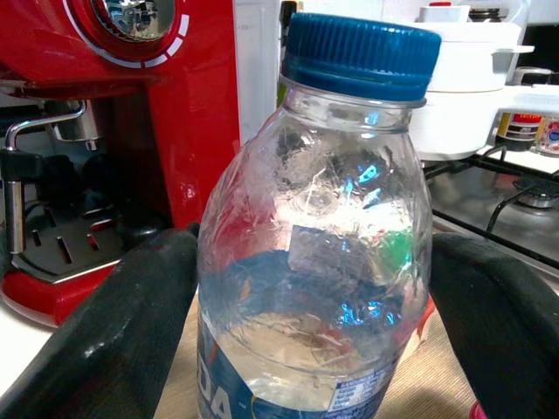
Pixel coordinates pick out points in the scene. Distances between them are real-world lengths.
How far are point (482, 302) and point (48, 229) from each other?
0.38m

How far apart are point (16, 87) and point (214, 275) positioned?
0.22m

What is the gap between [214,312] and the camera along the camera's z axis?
90 millimetres

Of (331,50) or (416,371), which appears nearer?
(331,50)

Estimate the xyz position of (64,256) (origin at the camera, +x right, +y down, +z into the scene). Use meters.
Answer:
(-0.191, 0.035, 0.301)

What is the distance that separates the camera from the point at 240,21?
0.27 meters

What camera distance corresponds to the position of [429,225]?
8.9 cm

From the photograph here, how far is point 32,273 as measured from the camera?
0.28 m

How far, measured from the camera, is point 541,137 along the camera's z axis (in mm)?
647

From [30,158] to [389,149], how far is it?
0.800ft

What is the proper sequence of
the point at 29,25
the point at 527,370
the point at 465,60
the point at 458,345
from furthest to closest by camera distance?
the point at 465,60, the point at 29,25, the point at 458,345, the point at 527,370

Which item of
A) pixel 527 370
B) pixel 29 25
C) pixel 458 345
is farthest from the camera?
pixel 29 25

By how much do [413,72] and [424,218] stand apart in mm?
37

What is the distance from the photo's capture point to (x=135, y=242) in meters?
0.30

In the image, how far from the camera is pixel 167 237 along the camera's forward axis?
8.9cm

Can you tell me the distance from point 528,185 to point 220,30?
0.40 metres

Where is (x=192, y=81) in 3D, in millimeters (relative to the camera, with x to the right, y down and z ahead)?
(-68, -97, 255)

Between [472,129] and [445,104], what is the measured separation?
5.7 centimetres

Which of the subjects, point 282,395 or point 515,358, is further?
point 282,395

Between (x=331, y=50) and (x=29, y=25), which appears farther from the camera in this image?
(x=29, y=25)

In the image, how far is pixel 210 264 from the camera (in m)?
0.09

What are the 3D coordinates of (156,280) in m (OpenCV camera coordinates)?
(-0.026, 0.013, 0.070)

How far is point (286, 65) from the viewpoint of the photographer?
72 millimetres
